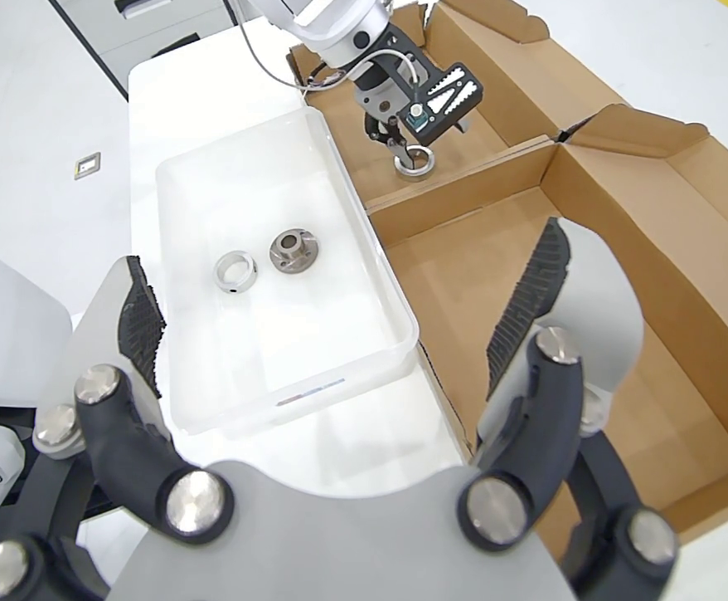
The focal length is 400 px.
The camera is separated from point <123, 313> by 9.6 cm.
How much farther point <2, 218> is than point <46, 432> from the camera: 143.9 cm.
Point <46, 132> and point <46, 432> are 231.9 cm apart.
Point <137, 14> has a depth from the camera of 83.1 cm.
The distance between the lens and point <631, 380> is 35.4 cm.
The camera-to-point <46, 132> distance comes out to 170.0 cm.
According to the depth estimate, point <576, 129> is 38.7 cm from the camera.
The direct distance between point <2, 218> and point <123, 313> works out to 204.3 cm.
